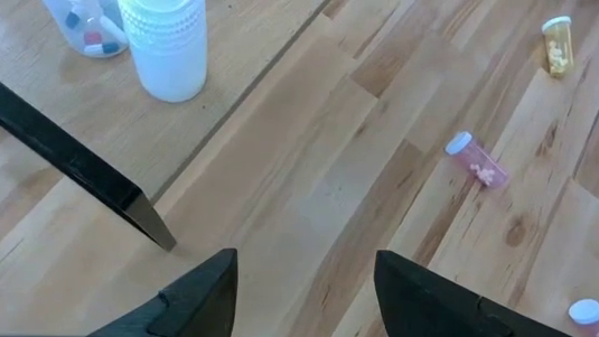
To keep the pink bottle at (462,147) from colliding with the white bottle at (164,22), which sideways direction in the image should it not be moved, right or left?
left
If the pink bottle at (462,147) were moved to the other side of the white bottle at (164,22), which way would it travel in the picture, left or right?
left
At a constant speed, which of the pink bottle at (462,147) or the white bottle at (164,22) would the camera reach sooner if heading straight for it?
the white bottle
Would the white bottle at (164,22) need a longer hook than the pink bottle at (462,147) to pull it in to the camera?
no
